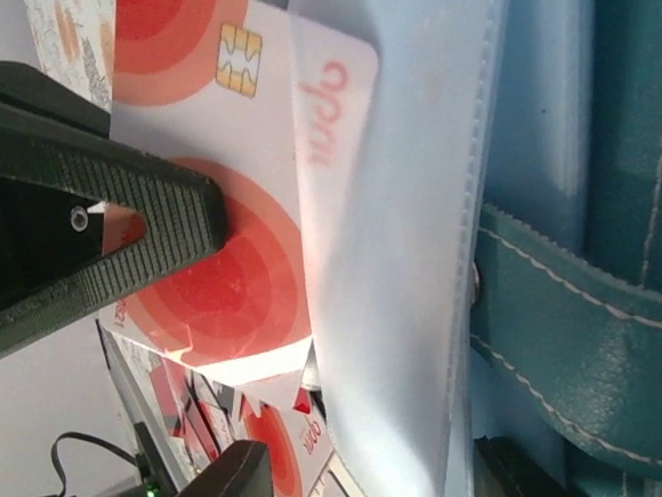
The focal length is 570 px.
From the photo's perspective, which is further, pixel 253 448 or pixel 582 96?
pixel 253 448

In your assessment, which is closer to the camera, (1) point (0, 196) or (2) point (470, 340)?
(2) point (470, 340)

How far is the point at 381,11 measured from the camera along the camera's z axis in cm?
8.1

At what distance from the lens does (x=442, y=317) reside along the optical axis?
82 mm

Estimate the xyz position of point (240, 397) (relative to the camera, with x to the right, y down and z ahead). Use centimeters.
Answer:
(-3.6, 6.0, 23.1)

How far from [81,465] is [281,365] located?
2.652ft

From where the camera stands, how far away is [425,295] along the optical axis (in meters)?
0.085

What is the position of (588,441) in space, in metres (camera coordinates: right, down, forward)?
(0.030, 0.023, 0.064)

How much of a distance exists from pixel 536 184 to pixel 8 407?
0.819 m

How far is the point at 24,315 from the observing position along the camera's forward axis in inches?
5.05

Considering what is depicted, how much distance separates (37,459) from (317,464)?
2.446 feet

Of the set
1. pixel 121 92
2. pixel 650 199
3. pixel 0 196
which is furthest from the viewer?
pixel 0 196

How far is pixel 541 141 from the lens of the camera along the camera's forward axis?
0.218 ft

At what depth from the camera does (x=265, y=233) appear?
0.117m

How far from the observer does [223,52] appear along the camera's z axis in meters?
0.105

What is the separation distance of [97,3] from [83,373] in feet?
1.974

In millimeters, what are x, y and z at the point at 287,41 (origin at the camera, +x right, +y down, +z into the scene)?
(-7, -35, 100)

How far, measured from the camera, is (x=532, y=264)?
6.7cm

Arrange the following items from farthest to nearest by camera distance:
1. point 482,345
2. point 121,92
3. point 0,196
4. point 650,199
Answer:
point 0,196, point 121,92, point 482,345, point 650,199

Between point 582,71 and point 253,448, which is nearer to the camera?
point 582,71

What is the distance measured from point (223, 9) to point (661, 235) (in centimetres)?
8.0

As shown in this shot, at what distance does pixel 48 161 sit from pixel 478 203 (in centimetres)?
8.6

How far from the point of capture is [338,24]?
91 millimetres
